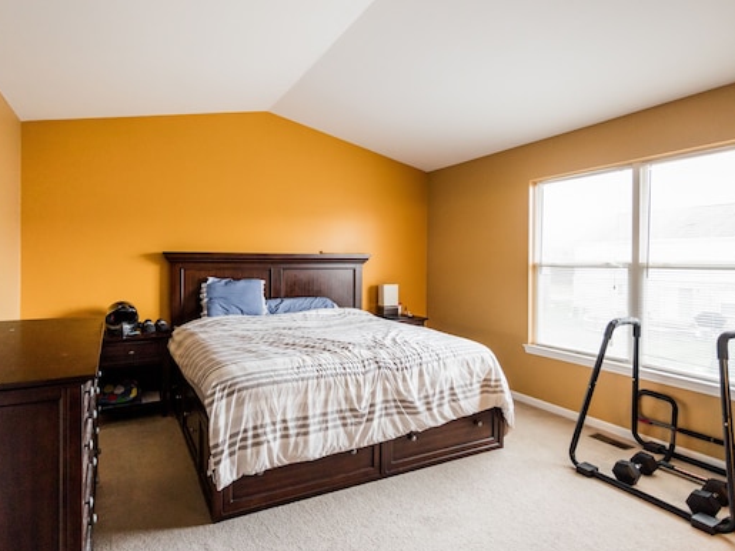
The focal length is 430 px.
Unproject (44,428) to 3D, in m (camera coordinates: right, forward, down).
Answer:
(-0.94, 1.19, 0.45)

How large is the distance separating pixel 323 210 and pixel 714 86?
3317mm

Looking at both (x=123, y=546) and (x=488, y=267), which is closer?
(x=123, y=546)

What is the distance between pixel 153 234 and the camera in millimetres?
3937

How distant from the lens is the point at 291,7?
2.49 meters

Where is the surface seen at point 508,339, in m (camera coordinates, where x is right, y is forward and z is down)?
(1.40, 4.35, 0.64)

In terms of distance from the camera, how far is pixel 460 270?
4.90 meters

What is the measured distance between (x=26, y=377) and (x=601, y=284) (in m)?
3.83

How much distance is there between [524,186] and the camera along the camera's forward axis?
417 centimetres

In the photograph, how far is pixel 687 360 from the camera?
10.3 feet

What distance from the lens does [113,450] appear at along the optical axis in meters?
2.92

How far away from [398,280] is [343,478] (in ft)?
9.90

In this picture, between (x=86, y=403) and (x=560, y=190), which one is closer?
(x=86, y=403)

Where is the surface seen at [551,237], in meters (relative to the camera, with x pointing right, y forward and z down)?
(1.70, 4.08, -0.35)

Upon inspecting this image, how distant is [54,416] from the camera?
1202 mm

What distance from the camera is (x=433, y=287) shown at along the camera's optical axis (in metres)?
5.32

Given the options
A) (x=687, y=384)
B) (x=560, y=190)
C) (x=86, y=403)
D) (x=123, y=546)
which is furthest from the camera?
(x=560, y=190)

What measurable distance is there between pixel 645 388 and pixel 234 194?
3.93 m

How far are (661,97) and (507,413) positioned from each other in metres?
2.42

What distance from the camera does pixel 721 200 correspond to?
297 cm

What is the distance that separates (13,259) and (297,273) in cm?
240

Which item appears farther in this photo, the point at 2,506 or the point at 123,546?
the point at 123,546

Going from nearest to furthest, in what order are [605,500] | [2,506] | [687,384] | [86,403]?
[2,506] < [86,403] < [605,500] < [687,384]
